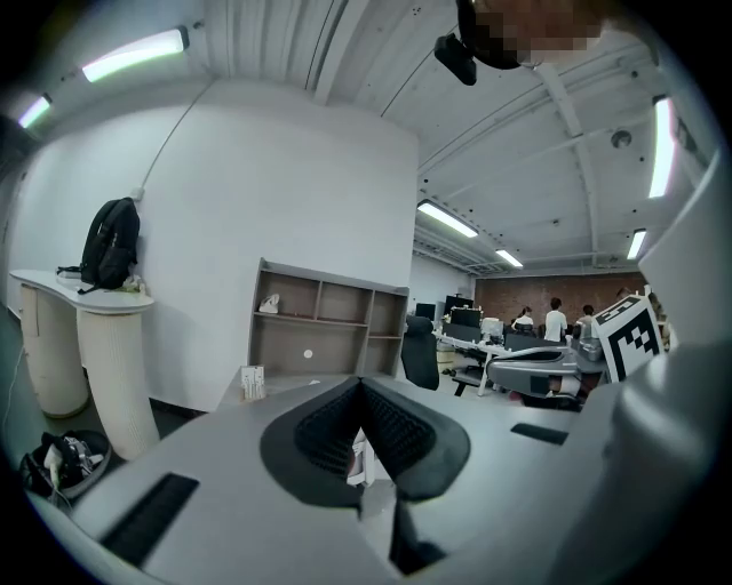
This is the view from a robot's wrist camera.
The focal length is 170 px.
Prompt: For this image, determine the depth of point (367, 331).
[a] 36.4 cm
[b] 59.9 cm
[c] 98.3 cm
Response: [c] 98.3 cm

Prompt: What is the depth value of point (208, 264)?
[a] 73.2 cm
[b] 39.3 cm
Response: [a] 73.2 cm

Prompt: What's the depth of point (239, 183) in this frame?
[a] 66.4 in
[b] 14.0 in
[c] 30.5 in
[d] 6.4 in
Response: [c] 30.5 in

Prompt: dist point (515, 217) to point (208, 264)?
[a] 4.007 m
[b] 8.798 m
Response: [a] 4.007 m

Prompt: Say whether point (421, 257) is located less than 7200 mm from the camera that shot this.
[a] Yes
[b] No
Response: [a] Yes

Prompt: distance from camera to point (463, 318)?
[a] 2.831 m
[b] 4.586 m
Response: [a] 2.831 m

